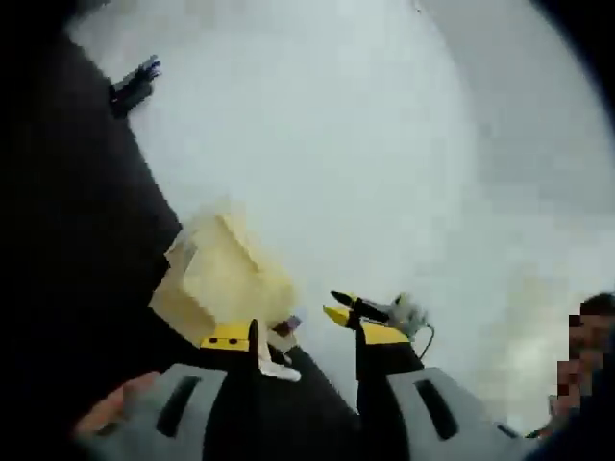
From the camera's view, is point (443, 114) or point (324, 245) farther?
point (443, 114)

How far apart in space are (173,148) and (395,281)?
694 millimetres

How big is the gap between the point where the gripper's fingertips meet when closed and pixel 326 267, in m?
0.354

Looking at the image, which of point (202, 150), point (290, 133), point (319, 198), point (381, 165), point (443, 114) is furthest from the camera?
point (443, 114)

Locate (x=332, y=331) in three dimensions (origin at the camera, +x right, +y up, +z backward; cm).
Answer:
(6.2, -29.6, -54.7)

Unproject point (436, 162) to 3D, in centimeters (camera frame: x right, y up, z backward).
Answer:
(43.3, 23.5, -57.6)

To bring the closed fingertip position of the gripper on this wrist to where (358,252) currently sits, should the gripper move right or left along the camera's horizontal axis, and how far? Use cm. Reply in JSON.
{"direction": "right", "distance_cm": 12.5}

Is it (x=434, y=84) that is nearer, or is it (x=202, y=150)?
(x=202, y=150)

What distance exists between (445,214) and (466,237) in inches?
10.97

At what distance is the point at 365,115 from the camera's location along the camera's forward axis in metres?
0.425

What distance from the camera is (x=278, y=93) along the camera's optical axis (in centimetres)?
33.1

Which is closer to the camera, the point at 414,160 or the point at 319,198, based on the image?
the point at 319,198

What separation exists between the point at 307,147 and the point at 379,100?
0.255 m

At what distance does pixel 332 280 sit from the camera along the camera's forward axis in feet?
1.613

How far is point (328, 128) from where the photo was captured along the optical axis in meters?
0.394

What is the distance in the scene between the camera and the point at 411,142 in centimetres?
50.8

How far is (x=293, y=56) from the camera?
315 millimetres

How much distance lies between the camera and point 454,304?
0.610m

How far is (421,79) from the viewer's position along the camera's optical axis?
478 mm

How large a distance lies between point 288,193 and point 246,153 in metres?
0.115

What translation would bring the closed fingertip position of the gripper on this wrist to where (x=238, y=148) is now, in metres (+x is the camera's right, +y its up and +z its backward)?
(-0.128, 0.200, -0.208)

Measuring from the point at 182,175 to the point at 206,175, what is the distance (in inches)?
1.82

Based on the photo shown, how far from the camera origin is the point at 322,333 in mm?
533

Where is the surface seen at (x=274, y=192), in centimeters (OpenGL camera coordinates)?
(-7.0, 7.4, -38.2)

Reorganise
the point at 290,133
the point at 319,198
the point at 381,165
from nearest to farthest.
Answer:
the point at 290,133, the point at 319,198, the point at 381,165

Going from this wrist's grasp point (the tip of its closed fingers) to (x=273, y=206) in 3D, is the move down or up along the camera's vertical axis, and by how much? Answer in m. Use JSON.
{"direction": "up", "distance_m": 0.097}

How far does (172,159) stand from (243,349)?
1.143 ft
